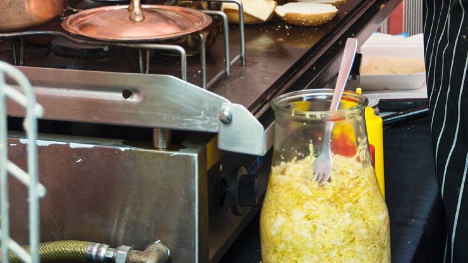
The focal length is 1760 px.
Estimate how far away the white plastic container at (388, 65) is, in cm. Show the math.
Edge pixels: (362, 62), (424, 62)
True size ~ 11.3 cm
Size in the image = 424 - 362 = 62 px
Distance from the camera = focal length * true size / size in the image = 1760 * 11.3 / 62 = 320.8 cm
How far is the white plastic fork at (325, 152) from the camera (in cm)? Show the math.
Edge pixels: (350, 38), (319, 183)
True size ~ 18.0 cm
Size in the image = sqrt((350 - 319)**2 + (183 - 38)**2) = 148 px
Distance from the camera = focal length * true size / size in the image = 1760 * 18.0 / 148 = 214.1 cm
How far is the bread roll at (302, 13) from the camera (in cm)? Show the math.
Edge pixels: (275, 12), (337, 14)
True size ~ 9.2 cm
Size in the image = sqrt((337 - 275)**2 + (14 - 12)**2) = 62 px
Distance from the camera = focal length * true size / size in the image = 1760 * 9.2 / 62 = 261.2 cm
